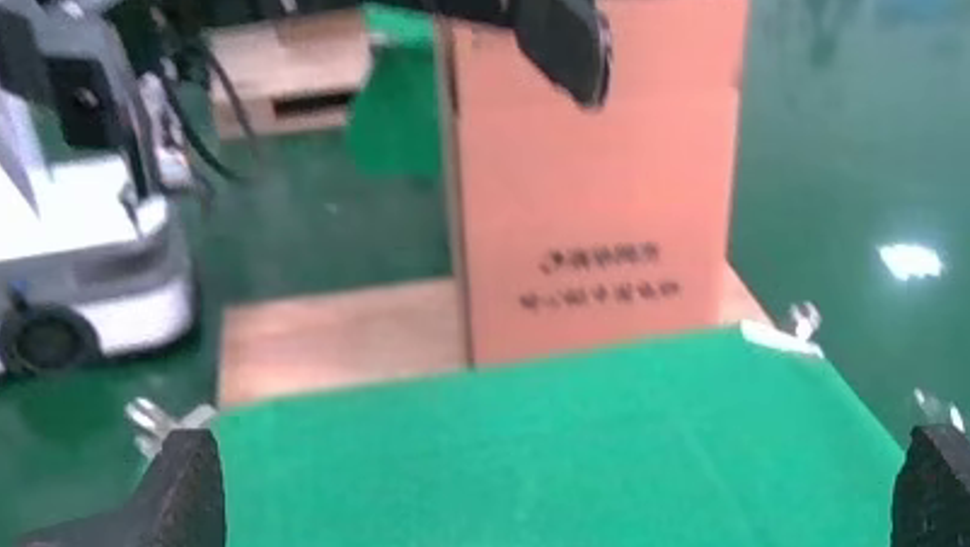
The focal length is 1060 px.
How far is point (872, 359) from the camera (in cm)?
189.7
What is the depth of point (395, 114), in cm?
205.7
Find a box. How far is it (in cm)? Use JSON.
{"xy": [586, 189], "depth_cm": 142.0}
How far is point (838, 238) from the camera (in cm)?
221.9
